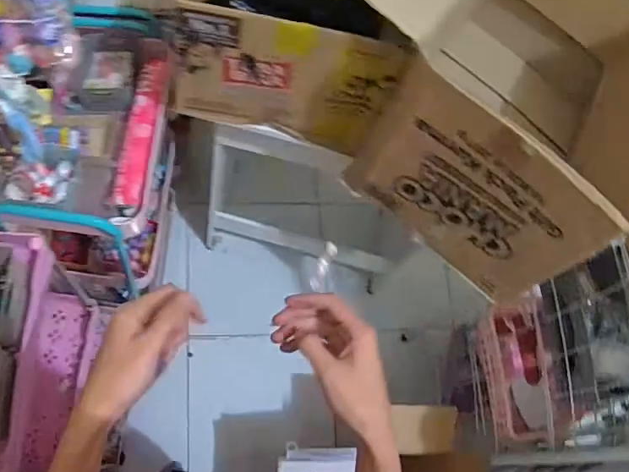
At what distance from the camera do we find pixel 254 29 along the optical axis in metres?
0.621

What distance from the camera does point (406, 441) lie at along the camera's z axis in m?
1.027

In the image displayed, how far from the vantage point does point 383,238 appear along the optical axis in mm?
1585

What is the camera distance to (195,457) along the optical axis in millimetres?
1243

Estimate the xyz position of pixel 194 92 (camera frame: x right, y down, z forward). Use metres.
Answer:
(-0.176, -0.218, 0.754)

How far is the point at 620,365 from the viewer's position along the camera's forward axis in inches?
32.32

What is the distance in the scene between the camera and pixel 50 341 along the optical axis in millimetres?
758

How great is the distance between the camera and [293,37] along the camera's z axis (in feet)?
2.064

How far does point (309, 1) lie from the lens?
0.707 m

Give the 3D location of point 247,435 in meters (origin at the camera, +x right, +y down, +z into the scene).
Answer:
(-0.166, 0.542, 1.338)

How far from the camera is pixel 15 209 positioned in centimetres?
70.8

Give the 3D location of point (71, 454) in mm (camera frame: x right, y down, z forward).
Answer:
(-167, 159, 319)
